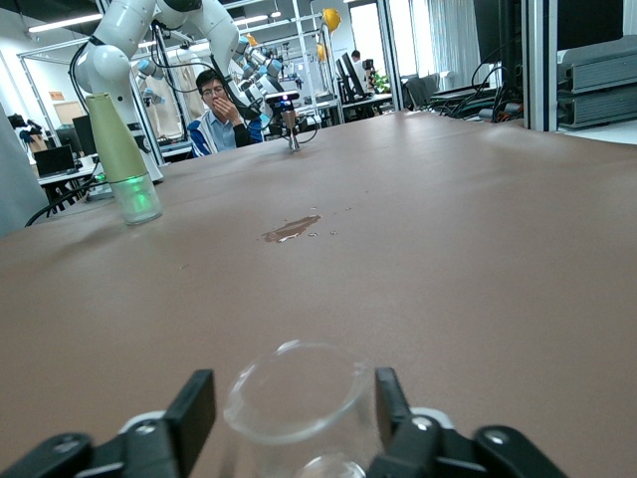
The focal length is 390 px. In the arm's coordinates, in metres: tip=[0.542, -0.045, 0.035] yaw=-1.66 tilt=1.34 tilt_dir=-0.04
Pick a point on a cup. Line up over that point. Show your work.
Cup: pixel (302, 402)
Where the gripper would land: (315, 452)
Offset right in the picture ≈ -0.007 m
Offset up in the picture ≈ 0.034 m
Picture right, in the arm's axes = (cos(yaw), sin(yaw)) = (cos(-1.66), sin(-1.66)) = (-0.089, -0.996)
Picture up, in the arm's axes = (-sin(yaw), cos(yaw)) = (0.996, -0.089)
Move = offset right × picture right + offset up × picture up = -0.007 × (-0.089, -0.996) + 0.034 × (0.996, -0.089) = (0.034, 0.004) m
Goal = tip + move = (0.542, -0.045) + (0.034, 0.004) = (0.576, -0.041) m
Length of the move = √(0.034² + 0.004²) = 0.034 m
Lined up already (within 0.02 m)? 0.034 ≥ 0.02, so no
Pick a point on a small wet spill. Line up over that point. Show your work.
Small wet spill: pixel (293, 229)
Where the gripper would land: (315, 452)
Offset right in the picture ≈ -0.030 m
Offset up in the picture ≈ 0.341 m
Picture right, in the arm's axes = (cos(yaw), sin(yaw)) = (cos(-1.66), sin(-1.66)) = (-0.089, -0.996)
Picture up, in the arm's axes = (-sin(yaw), cos(yaw)) = (0.996, -0.089)
Move = offset right × picture right + offset up × picture up = -0.030 × (-0.089, -0.996) + 0.341 × (0.996, -0.089) = (0.342, 0.000) m
Goal = tip + move = (0.542, -0.045) + (0.342, 0.000) = (0.884, -0.045) m
Length of the move = √(0.342² + 0.000²) = 0.342 m
Lined up already (within 0.02 m)? 0.342 ≥ 0.02, so no
